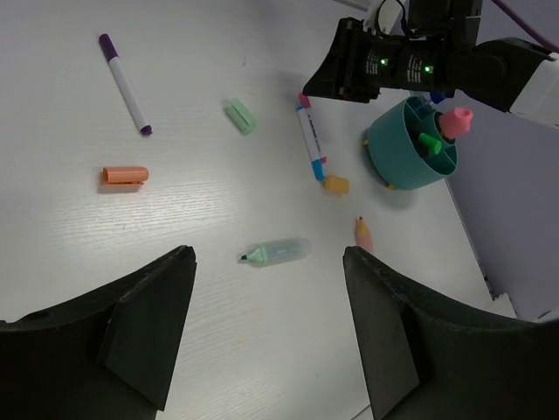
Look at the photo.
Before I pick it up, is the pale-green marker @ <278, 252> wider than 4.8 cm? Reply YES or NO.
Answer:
NO.
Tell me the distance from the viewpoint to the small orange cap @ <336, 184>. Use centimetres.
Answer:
The z-distance from the camera to the small orange cap @ <336, 184> is 51.2 cm.
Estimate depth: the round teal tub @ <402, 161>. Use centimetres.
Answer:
The round teal tub @ <402, 161> sits 54.0 cm from the camera.
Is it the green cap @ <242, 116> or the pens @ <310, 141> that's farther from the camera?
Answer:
From the camera's viewpoint, the farther of the green cap @ <242, 116> and the pens @ <310, 141> is the pens.
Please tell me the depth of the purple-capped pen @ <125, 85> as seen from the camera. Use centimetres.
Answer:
The z-distance from the camera to the purple-capped pen @ <125, 85> is 37.4 cm.
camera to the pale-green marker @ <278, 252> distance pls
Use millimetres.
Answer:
From the lens, the pale-green marker @ <278, 252> is about 417 mm away.
